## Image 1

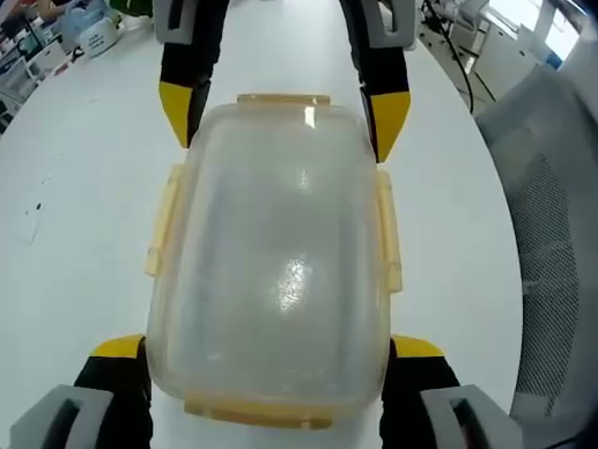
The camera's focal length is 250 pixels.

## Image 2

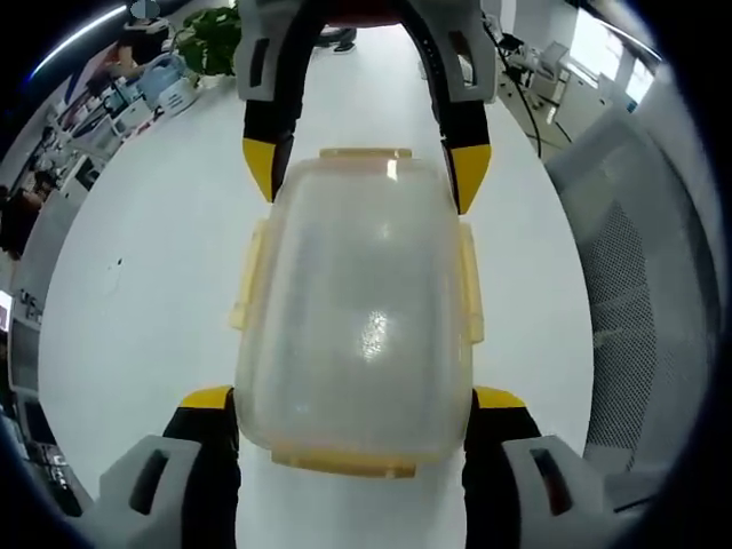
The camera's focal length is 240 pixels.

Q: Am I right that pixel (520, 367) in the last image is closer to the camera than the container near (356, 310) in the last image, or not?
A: no
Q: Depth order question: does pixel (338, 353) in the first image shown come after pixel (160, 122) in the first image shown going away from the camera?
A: no
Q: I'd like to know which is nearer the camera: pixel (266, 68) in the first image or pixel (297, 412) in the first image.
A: pixel (297, 412) in the first image
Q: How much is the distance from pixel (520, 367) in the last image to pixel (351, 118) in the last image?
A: approximately 13.7 inches
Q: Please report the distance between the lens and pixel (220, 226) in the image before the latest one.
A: approximately 4.8 inches
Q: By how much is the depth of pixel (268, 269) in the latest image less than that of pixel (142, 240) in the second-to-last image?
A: 1.8 inches
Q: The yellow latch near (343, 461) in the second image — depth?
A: approximately 3.4 inches
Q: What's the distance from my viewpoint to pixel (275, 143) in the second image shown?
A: approximately 4.3 inches
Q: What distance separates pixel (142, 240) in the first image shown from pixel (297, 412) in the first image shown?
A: approximately 6.9 inches
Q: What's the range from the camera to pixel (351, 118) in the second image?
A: approximately 11.1 inches
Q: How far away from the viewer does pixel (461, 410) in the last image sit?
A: approximately 3.7 inches
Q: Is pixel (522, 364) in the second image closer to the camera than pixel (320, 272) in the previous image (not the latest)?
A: no
